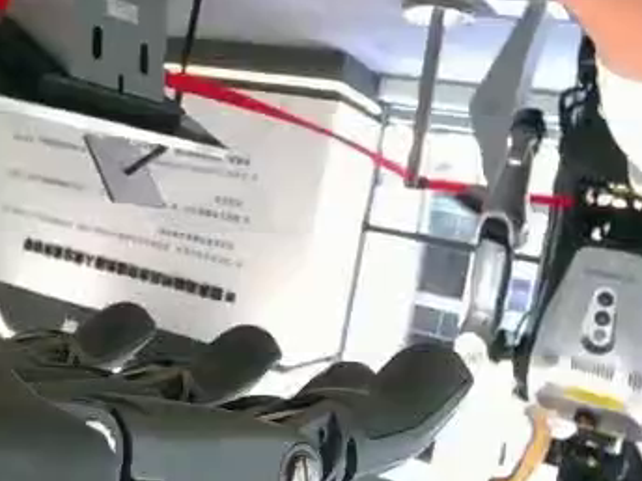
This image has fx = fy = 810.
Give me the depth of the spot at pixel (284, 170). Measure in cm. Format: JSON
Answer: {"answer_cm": 492.5}
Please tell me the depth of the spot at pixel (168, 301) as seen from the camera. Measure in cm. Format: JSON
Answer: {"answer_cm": 510.3}
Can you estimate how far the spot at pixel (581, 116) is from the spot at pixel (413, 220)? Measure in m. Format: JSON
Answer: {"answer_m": 3.388}
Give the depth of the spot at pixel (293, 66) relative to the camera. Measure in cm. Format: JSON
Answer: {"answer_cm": 483.8}
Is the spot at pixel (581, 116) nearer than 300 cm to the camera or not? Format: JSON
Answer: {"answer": true}
